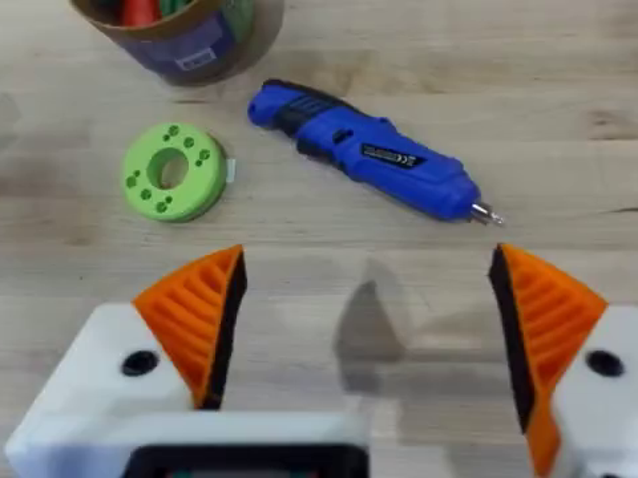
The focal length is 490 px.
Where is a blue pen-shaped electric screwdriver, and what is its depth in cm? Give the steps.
Pixel: (355, 140)
Opposite edges: (368, 182), (393, 126)
Size in pixels = sqrt((393 - 368)^2 + (182 - 126)^2) = 61 px
Physical size: about 4.8 cm
Distance from the camera = focal length * physical size / size in pixels = 490 * 4.8 / 61 = 38.6 cm
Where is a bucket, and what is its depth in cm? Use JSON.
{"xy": [186, 47], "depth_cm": 39.0}
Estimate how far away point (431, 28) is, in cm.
43.7
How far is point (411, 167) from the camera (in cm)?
35.0
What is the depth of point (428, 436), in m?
0.369
